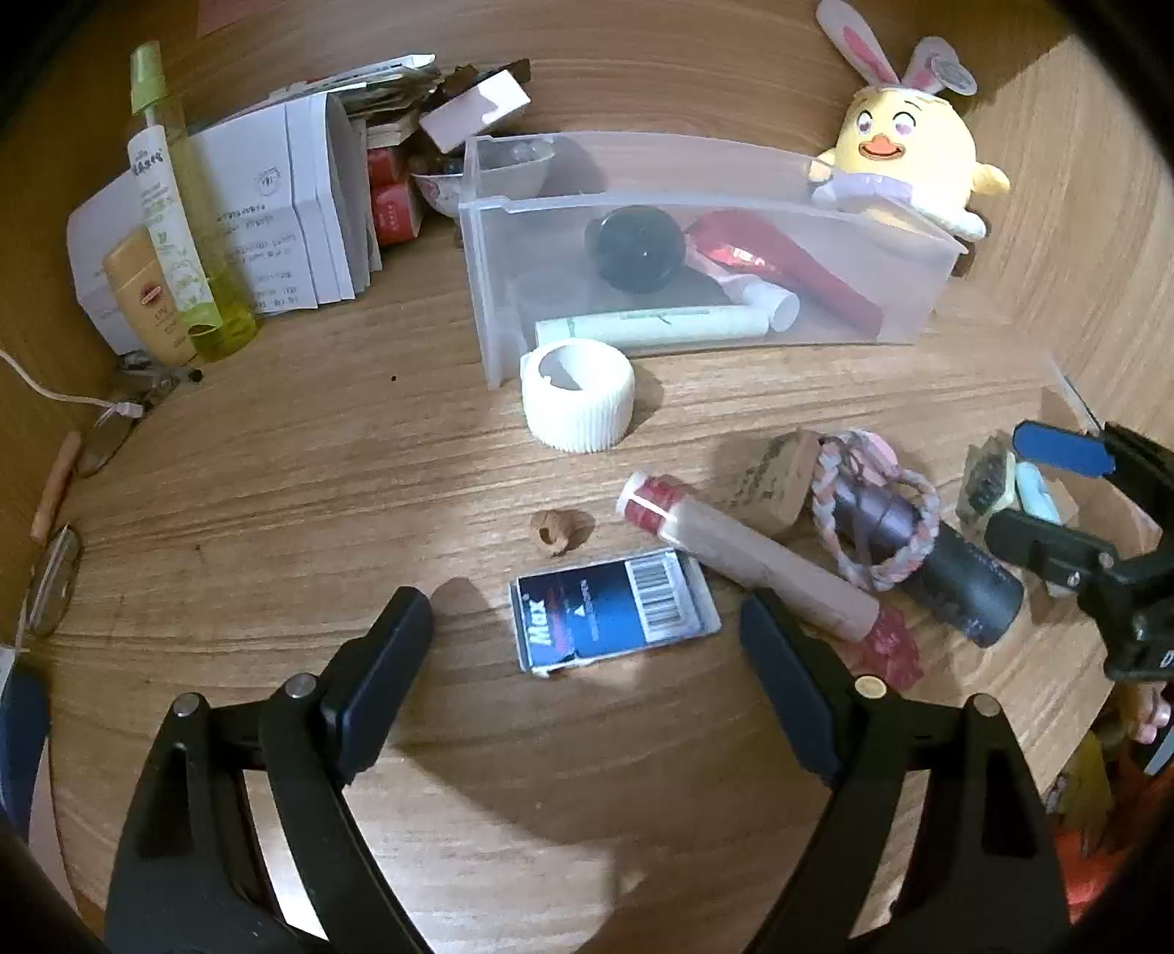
**Question:** To stack the pink tube on top of the small brown nut at (551,529), which way across the picture must the pink tube be moved, left or right?
**Answer:** Left

**Question:** From the camera's view, which of the two is not the leftmost: the white tape roll or the dark cylinder at (954,566)?
**Answer:** The dark cylinder

**Question:** Does moving the dark cylinder at (954,566) to the image centre require increasing its x-coordinate?
**Answer:** No

**Question:** Would a right-to-left scan of this photo reach the small brown nut at (551,529) before the pink tube?
**Answer:** No

